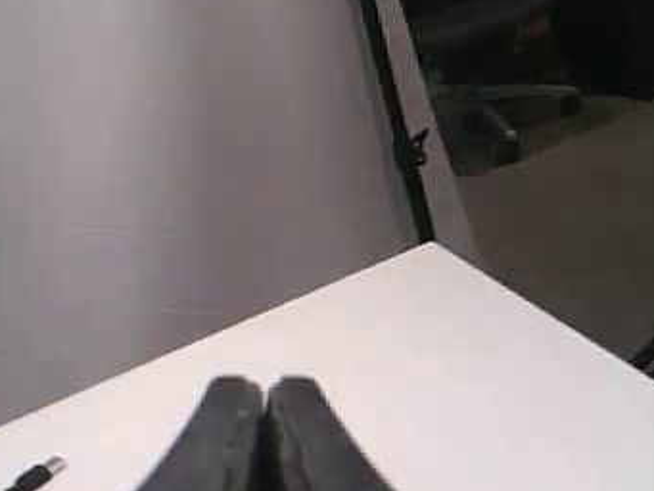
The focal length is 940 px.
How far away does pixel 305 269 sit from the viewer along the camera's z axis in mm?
1161

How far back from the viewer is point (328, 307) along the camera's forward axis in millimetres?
686

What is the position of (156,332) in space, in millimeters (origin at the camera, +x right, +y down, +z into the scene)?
(-198, 101, 1083)

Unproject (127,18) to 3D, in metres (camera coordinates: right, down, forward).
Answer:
(-0.216, -0.247, 1.009)

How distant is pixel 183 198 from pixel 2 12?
278 millimetres

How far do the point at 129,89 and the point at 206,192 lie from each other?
14.7 cm

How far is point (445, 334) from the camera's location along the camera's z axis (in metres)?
0.608

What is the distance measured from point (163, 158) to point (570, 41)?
227.1 centimetres

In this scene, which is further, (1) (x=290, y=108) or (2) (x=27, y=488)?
(1) (x=290, y=108)

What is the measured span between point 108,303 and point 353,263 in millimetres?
316

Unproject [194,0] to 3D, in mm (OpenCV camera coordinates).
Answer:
(-148, -273, 1044)

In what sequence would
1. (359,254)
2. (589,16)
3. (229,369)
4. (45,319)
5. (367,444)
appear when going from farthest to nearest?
(589,16)
(359,254)
(45,319)
(229,369)
(367,444)

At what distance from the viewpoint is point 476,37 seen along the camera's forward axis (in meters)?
2.773

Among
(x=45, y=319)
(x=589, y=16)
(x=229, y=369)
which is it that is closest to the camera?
(x=229, y=369)

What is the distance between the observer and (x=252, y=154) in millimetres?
1098

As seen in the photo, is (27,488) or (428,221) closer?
(27,488)

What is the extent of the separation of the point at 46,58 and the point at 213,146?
0.686ft

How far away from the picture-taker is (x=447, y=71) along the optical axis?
2.903 meters

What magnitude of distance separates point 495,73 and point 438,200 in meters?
1.885

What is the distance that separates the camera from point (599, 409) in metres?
0.499

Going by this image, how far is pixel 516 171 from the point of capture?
257.8 cm

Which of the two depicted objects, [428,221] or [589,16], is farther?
[589,16]

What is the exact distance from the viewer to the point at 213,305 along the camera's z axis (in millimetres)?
1107
